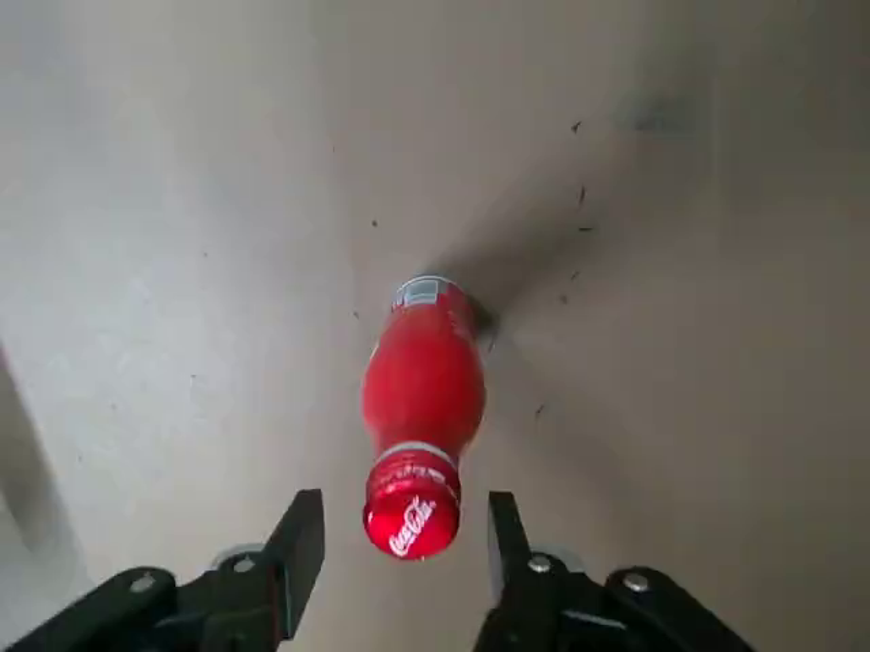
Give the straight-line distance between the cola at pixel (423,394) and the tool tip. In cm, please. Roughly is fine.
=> 4 cm, roughly.
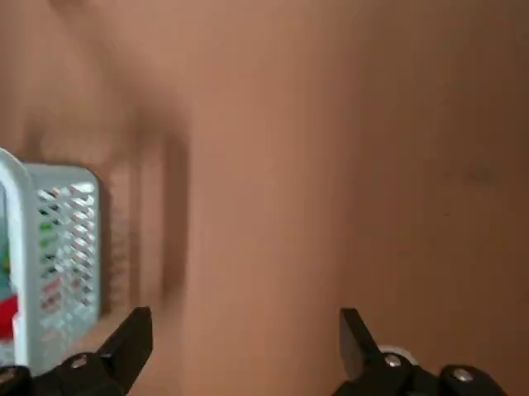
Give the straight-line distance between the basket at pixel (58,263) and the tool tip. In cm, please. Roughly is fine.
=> 30 cm, roughly.
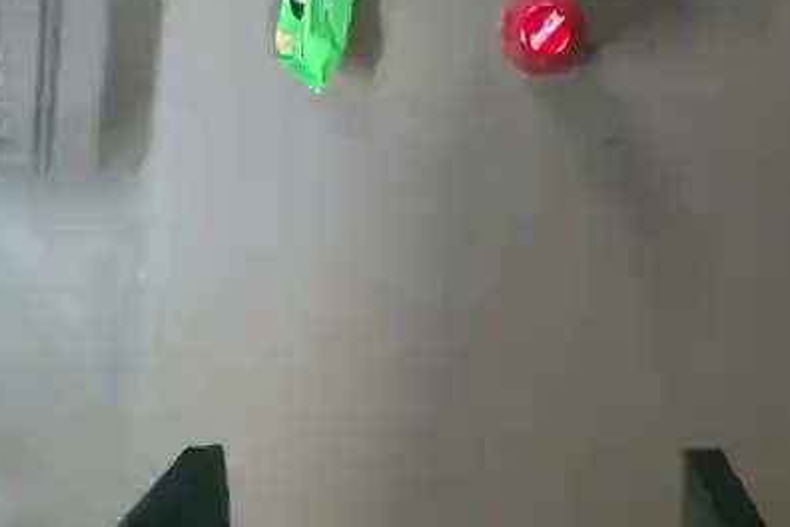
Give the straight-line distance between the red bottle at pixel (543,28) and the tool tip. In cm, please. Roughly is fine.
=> 26 cm, roughly.
